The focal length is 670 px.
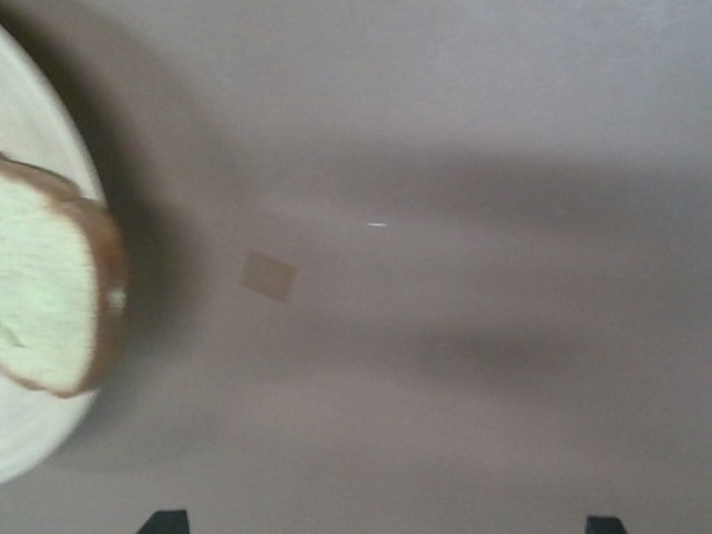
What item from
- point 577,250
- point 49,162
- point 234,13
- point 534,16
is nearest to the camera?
point 534,16

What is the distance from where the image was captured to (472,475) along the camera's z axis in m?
0.391

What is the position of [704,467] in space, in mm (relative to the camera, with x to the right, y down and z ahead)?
(193, 111, 348)

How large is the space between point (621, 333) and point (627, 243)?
0.162 ft

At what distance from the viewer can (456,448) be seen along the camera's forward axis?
1.276 ft

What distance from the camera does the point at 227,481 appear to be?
44.2 cm

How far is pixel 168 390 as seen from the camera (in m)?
0.437

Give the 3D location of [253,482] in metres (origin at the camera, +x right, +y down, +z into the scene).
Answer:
(-0.065, 0.139, 0.437)

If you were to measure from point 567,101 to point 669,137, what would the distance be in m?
0.053

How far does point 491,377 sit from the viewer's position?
37.2cm

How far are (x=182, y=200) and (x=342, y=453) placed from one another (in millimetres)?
177

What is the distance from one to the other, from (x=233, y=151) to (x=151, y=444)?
0.666 feet

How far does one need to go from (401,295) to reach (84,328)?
0.168 meters

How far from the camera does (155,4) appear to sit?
37.4 cm

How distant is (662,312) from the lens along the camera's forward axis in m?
0.335

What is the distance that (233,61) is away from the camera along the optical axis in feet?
1.213

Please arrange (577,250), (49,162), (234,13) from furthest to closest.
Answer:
1. (49,162)
2. (234,13)
3. (577,250)

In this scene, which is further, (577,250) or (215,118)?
(215,118)

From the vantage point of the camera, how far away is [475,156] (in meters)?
0.344

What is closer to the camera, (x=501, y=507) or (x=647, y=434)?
(x=647, y=434)

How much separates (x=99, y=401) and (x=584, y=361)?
30.9 centimetres

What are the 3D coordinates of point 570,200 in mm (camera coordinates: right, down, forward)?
(110, -34, 335)

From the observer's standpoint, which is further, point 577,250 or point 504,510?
point 504,510
